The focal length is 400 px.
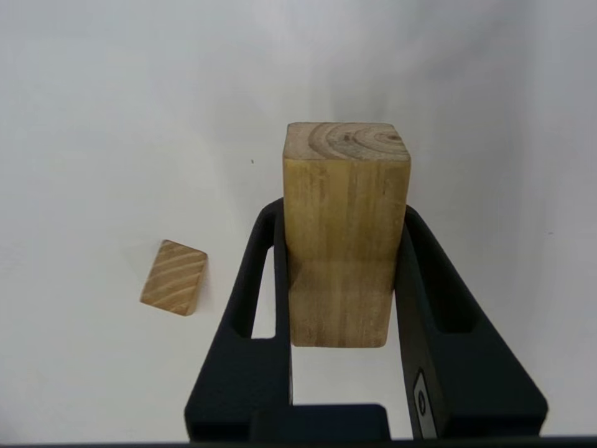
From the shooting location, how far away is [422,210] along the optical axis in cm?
18.9

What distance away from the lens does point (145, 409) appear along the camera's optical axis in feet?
1.049

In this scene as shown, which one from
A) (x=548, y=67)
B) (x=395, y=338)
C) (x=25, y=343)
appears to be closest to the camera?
(x=548, y=67)

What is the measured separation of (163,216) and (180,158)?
3.7cm

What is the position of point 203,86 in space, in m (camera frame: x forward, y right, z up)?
(0.174, -0.041, 0.059)

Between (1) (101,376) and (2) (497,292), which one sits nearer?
(2) (497,292)

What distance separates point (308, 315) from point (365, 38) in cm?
10.8

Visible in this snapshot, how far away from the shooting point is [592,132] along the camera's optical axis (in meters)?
0.159

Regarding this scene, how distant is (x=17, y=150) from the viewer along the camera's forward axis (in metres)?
0.207

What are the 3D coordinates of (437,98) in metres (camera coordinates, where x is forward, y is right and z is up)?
(0.162, 0.057, 0.051)

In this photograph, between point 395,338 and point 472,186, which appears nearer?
point 472,186

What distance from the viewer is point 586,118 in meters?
0.157

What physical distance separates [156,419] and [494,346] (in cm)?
32.7

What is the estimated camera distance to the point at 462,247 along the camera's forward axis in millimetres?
197

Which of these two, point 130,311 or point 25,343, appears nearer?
point 130,311

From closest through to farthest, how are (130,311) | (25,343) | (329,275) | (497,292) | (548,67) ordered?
1. (329,275)
2. (548,67)
3. (497,292)
4. (130,311)
5. (25,343)

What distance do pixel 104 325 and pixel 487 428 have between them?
0.876 ft

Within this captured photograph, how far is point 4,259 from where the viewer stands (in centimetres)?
25.2

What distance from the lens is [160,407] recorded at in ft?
1.035

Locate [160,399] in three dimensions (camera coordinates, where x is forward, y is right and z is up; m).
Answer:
(0.309, -0.106, -0.135)

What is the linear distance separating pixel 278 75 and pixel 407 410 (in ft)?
0.759

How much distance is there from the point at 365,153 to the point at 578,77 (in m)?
0.115

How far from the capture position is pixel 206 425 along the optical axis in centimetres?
6.1
